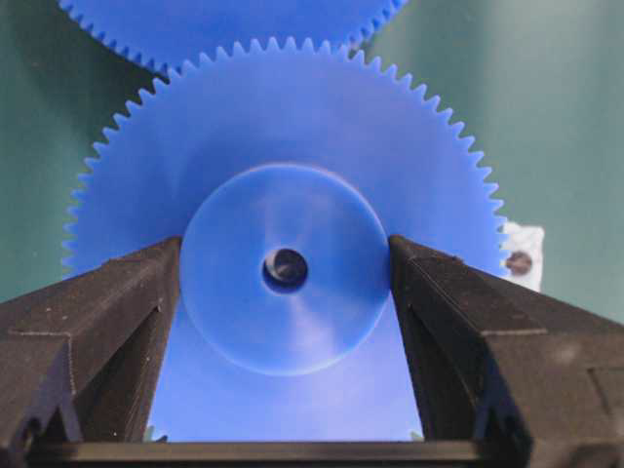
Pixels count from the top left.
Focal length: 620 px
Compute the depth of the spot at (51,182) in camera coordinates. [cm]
24.6 centimeters.
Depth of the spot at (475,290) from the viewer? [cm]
11.7 centimeters.
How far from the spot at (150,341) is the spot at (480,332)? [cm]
8.0 centimeters.
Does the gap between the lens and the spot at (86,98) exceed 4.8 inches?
Yes.
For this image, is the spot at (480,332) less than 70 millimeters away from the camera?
No.
